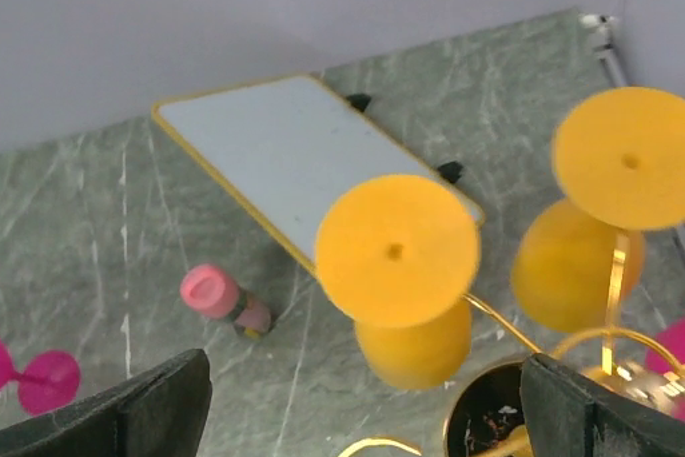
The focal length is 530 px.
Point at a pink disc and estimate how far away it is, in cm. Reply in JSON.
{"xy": [50, 381], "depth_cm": 57.4}
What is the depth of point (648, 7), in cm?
57.5
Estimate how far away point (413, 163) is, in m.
0.572
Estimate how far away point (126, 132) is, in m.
0.677
